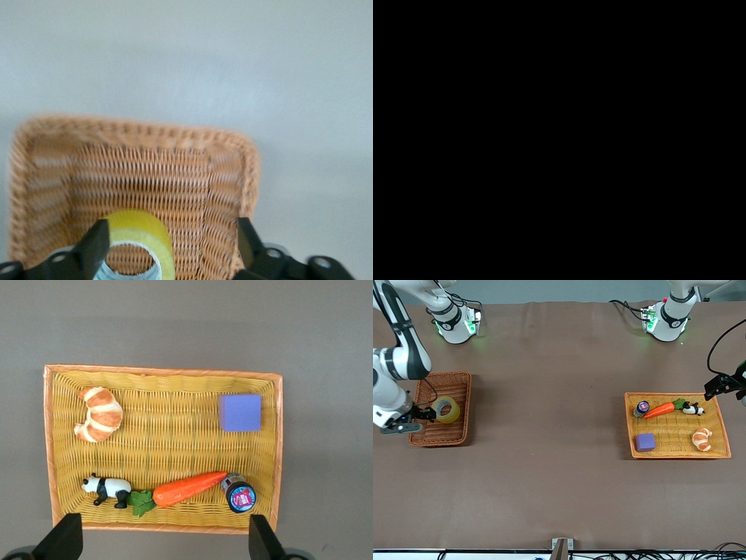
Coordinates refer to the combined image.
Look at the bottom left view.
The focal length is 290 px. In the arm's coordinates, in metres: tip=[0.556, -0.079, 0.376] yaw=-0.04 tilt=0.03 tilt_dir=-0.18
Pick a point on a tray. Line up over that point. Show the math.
Tray: pixel (272, 457)
Where the gripper would land: (173, 438)
Offset right in the image ≈ 0.172 m
Offset up in the image ≈ -0.030 m
Image right, in the arm's axes = (cos(yaw), sin(yaw)) = (cos(-0.04), sin(-0.04)) = (0.999, -0.040)
Image up, in the arm's axes = (-sin(yaw), cos(yaw)) = (0.040, 0.999)
Move = offset right × image right + offset up × image up = 0.172 × (0.999, -0.040) + (-0.030) × (0.040, 0.999) = (0.171, -0.037) m
Target = tip + move = (0.556, -0.079) + (0.171, -0.037) = (0.727, -0.116) m
Distance to move = √(0.171² + (-0.037)²) = 0.175 m
Lined up before the move (within 0.02 m)? 0.175 ≥ 0.02, so no
